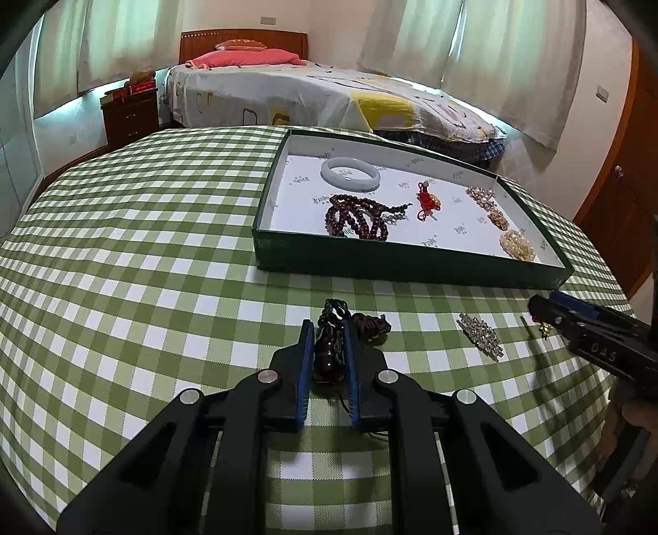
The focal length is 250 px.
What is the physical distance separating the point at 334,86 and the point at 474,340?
0.568 m

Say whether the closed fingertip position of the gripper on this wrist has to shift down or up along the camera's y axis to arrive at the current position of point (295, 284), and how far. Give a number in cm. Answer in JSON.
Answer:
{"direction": "up", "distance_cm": 2.3}

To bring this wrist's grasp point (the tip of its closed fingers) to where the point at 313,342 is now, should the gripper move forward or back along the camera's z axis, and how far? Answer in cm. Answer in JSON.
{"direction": "back", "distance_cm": 2.5}

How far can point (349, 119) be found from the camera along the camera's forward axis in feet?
1.496

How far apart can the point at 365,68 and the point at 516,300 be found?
2.239 meters

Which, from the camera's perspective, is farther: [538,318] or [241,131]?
[241,131]

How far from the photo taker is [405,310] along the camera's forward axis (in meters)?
0.164

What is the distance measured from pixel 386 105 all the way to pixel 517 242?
1.429 ft

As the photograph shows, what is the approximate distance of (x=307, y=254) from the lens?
156mm

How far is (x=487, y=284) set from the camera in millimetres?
191

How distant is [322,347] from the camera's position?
0.387ft

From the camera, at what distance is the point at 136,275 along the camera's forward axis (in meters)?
0.145

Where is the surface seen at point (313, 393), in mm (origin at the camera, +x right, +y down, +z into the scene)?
(-8, 65, 118)

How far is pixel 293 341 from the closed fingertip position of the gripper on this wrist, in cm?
2.2

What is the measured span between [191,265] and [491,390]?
0.222m

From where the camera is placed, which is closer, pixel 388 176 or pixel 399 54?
pixel 388 176

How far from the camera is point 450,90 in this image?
51.14 inches

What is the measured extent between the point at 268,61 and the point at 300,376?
2169 mm

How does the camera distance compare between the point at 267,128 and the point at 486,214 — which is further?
the point at 267,128

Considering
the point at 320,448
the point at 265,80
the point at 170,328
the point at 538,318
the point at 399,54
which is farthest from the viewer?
the point at 399,54

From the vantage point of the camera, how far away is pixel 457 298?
17.8 centimetres

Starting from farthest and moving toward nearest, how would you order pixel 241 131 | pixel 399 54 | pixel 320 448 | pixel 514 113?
pixel 399 54, pixel 514 113, pixel 241 131, pixel 320 448

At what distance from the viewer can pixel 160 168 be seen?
0.255 metres

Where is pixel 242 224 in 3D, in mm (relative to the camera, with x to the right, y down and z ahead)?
(-71, -34, 198)

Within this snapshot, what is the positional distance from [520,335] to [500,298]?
0.129 ft

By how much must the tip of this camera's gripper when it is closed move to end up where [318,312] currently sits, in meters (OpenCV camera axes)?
(-0.006, -0.006, 0.022)

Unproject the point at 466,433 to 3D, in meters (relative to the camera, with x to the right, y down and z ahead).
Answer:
(0.037, 0.045, 0.049)
